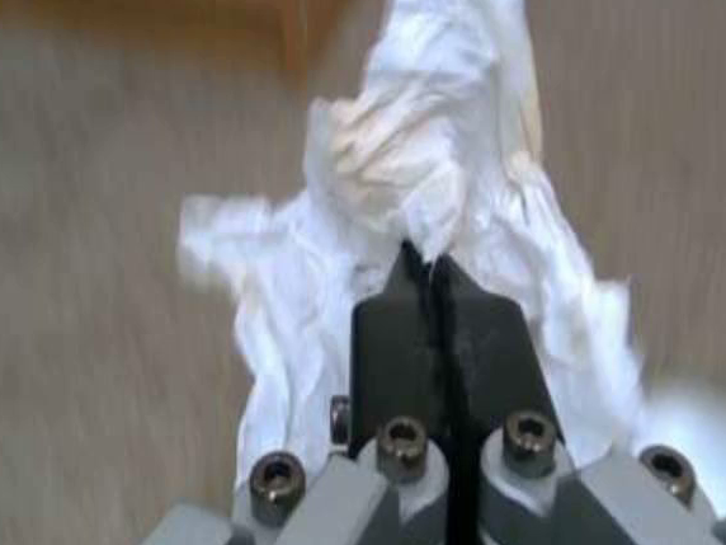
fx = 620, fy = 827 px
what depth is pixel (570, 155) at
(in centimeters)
~50.8 cm
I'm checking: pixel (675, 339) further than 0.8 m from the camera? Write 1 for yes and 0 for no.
0
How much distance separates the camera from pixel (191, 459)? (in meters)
~0.357 m
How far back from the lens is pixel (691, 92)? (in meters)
~0.554 m
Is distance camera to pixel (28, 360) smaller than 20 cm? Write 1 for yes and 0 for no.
0
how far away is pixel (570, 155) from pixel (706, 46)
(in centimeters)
~20.5 cm
